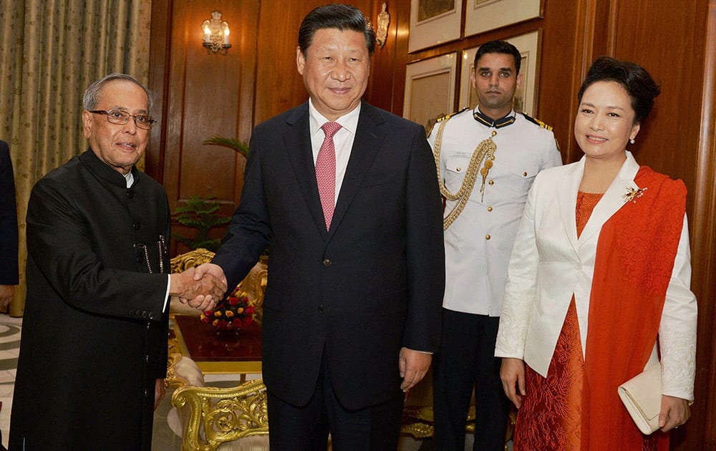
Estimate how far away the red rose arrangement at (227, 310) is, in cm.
402.0
